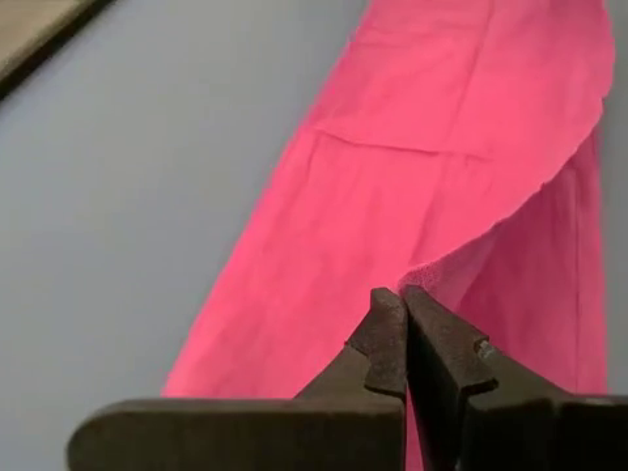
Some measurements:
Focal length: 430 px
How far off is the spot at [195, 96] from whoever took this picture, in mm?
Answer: 427 mm
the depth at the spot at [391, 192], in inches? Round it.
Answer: 12 in
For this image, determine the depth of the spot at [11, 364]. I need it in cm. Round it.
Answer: 28 cm
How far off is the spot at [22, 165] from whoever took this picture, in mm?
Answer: 412 mm
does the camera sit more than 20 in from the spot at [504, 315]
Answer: no
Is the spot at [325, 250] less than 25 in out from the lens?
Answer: yes
